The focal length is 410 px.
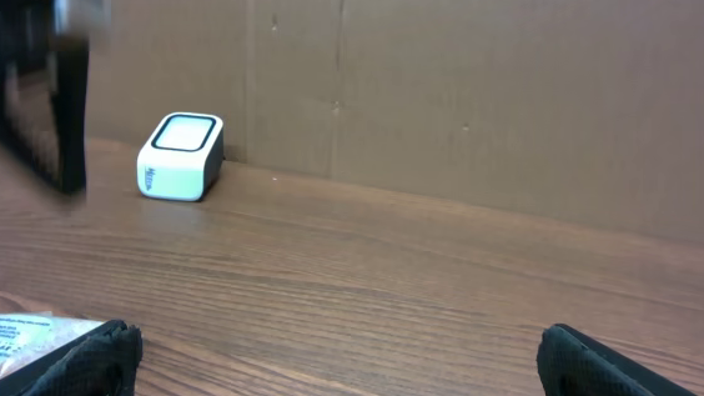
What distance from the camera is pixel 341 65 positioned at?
593 millimetres

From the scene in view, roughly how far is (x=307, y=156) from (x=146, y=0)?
1.143 feet

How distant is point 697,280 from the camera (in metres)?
0.497

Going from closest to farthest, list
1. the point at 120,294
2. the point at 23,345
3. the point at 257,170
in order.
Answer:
the point at 23,345 < the point at 120,294 < the point at 257,170

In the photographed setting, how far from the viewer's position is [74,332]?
27.2cm

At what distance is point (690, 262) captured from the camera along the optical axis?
0.534 metres

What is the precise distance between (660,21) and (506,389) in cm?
47.2

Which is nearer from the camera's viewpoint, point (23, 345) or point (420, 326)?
point (23, 345)

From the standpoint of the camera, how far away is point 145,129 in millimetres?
715

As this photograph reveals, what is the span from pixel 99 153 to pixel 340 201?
425 millimetres

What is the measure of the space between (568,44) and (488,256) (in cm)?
29.1

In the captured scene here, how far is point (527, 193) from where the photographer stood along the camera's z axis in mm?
606

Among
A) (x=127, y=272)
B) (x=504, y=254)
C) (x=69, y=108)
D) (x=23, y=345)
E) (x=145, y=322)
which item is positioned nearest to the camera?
(x=69, y=108)

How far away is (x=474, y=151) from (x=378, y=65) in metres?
0.189

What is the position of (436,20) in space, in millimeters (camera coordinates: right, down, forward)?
(113, -238, 540)

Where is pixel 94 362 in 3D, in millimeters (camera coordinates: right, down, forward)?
(-48, 31, 75)

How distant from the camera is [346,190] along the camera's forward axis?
0.632 meters

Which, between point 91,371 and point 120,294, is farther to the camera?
point 120,294

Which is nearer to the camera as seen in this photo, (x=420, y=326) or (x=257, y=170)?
(x=420, y=326)

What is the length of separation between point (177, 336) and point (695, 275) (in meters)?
0.599

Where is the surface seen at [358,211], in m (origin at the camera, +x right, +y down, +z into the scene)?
(0.010, 0.019, 0.574)

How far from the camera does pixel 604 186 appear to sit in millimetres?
578

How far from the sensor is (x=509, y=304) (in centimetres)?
41.9
